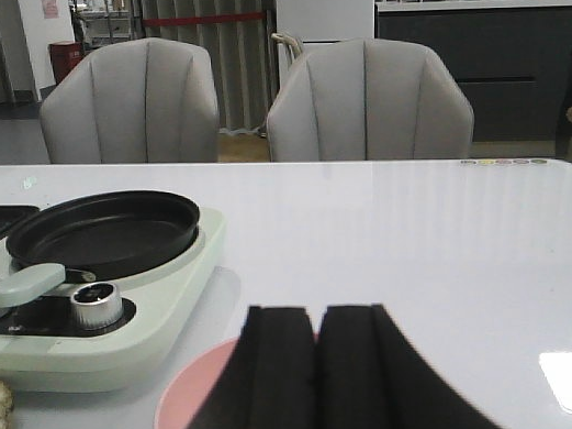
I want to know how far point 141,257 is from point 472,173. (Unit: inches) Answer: 22.3
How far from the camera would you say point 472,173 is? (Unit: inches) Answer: 32.6
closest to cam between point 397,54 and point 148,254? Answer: point 148,254
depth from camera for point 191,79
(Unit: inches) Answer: 55.8
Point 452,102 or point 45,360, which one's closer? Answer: point 45,360
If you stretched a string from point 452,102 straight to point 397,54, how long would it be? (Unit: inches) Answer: 7.9
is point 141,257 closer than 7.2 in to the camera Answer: no
